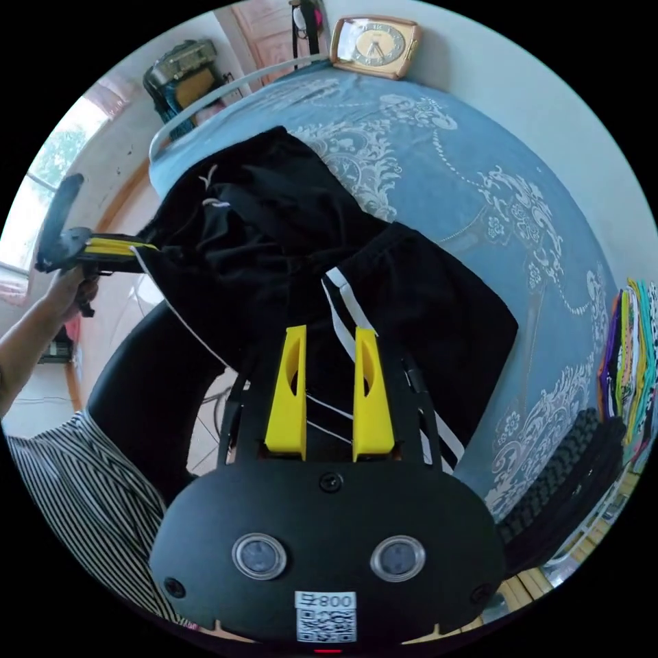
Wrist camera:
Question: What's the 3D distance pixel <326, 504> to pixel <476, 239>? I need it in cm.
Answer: ~45.8 cm

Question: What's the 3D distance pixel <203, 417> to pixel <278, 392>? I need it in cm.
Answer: ~138.5 cm

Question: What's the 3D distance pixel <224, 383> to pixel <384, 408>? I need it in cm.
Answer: ~121.5 cm

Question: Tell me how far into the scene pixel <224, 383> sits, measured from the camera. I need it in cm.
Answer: ~104.5 cm

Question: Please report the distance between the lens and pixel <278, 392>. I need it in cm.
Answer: ~7.6 cm

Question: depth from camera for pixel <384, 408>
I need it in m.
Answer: ~0.072 m

